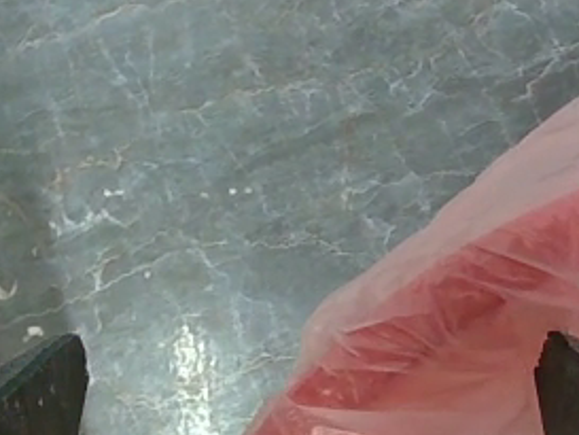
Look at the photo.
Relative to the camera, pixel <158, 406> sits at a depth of 0.38 metres.
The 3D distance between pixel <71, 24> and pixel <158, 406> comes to 0.18 metres.
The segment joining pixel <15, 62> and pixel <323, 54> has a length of 0.15 metres.
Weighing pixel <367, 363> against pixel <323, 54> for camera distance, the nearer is pixel <367, 363>.
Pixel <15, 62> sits 0.41 metres from the camera.
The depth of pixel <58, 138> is 0.40 metres.
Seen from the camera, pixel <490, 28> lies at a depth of 0.36 metres.
